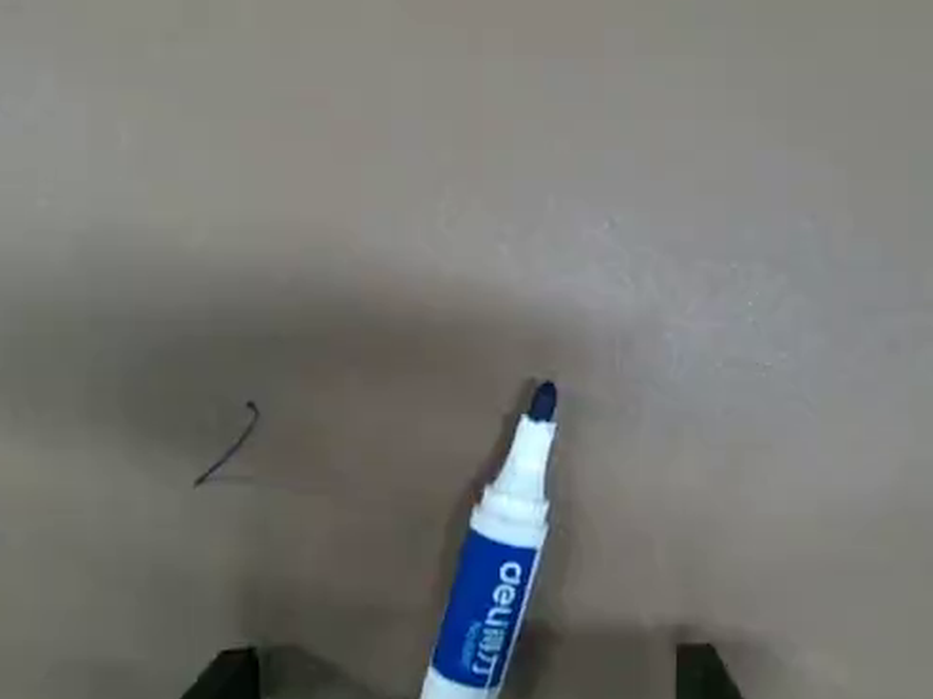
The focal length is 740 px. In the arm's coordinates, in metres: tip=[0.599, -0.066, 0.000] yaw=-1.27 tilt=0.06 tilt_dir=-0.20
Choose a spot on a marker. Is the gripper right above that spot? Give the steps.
Marker: pixel (485, 622)
Spot straight below the gripper: (475, 654)
Offset right in the picture ≈ 0.002 m
Offset up in the picture ≈ 0.014 m
Picture right, in the arm's axes = (cos(yaw), sin(yaw)) = (cos(-1.27), sin(-1.27)) = (0.296, -0.955)
Picture up, in the arm's axes = (-sin(yaw), cos(yaw)) = (0.955, 0.296)
Move = offset right × picture right + offset up × picture up = 0.002 × (0.296, -0.955) + 0.014 × (0.955, 0.296) = (0.014, 0.002) m
New position = tip + move = (0.599, -0.066) + (0.014, 0.002) = (0.613, -0.064) m
Distance to move = √(0.014² + 0.002²) = 0.014 m
Lined up (within 0.02 m)? 0.014 < 0.02, so yes
